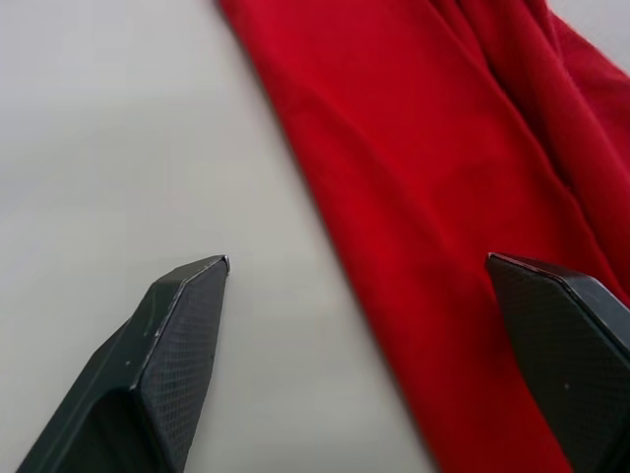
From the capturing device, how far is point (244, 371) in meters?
0.09

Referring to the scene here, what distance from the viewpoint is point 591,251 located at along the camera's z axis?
4.05 inches

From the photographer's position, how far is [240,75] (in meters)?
0.14

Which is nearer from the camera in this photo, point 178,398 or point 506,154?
point 178,398

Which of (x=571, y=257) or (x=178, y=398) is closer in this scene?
(x=178, y=398)

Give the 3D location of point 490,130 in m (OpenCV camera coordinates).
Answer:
(0.056, -0.034, 0.124)

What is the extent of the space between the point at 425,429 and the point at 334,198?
0.198ft

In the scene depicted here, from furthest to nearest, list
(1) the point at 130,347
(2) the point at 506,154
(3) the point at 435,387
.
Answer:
(2) the point at 506,154
(3) the point at 435,387
(1) the point at 130,347

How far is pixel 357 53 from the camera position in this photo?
135mm

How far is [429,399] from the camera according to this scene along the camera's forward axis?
84 mm

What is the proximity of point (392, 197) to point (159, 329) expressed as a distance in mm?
70

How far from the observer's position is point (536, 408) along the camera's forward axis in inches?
3.32

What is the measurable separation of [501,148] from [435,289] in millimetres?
54

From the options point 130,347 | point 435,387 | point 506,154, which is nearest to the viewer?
point 130,347

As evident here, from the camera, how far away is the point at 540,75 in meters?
0.12

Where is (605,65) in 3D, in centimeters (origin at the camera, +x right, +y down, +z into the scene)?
(10.1, -5.9, 13.3)

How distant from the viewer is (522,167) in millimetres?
116

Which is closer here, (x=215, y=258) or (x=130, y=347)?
(x=130, y=347)

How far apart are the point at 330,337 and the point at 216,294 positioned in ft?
0.11

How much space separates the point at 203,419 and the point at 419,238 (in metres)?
0.07

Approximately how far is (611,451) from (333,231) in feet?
0.24

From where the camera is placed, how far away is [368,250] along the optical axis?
0.328 feet

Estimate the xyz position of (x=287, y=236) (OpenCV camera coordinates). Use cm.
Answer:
(-0.8, 0.0, 11.5)
